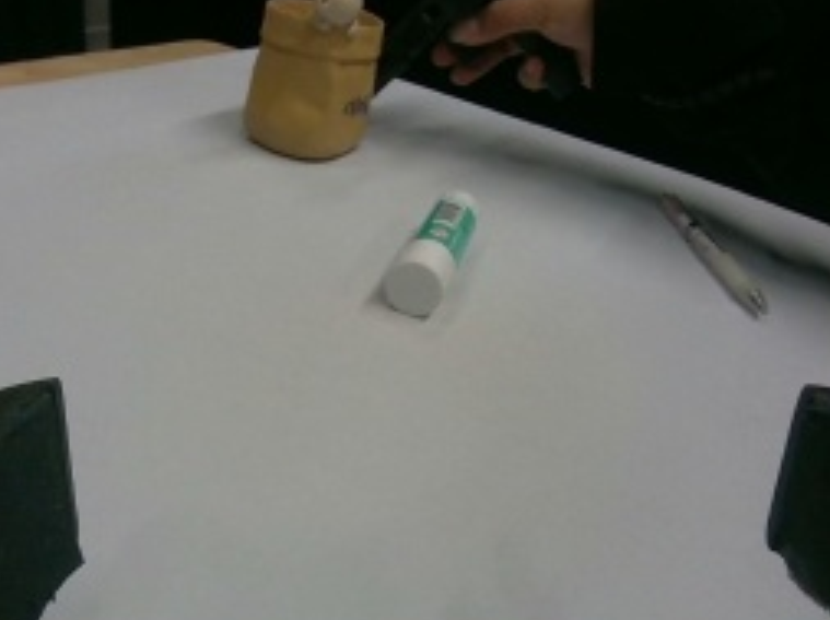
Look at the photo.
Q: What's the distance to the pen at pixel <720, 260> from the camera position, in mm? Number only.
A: 412
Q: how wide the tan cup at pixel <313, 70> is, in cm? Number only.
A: 7.2
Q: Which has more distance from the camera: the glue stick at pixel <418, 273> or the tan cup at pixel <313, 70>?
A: tan cup
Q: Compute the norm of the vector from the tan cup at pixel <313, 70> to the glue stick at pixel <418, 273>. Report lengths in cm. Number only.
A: 18.1
